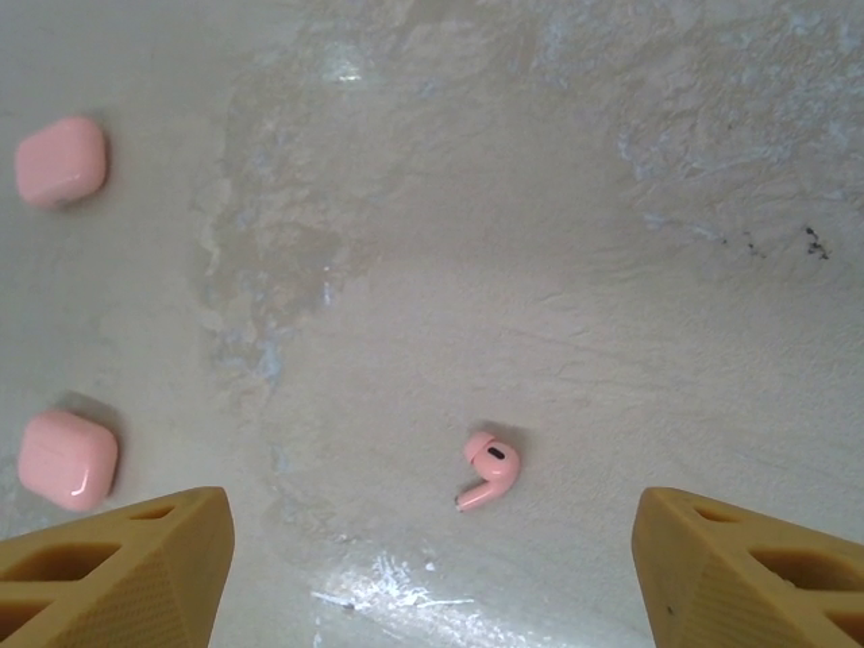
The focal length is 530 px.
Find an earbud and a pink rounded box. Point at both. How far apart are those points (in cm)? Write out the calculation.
Earbud: pixel (493, 458), depth ~ 19.0 cm
Pink rounded box: pixel (68, 458), depth ~ 26.8 cm
Offset in the image plane ~ 20.7 cm
Depth offset = 26.8 - 19.0 = 7.8 cm
Straight-line distance = sqrt(offset in the image plane**2 + depth offset**2) = sqrt(20.7**2 + 7.8**2) = 22.1 cm
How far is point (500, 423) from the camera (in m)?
0.203
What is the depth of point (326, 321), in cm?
23.7
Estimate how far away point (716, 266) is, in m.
0.179
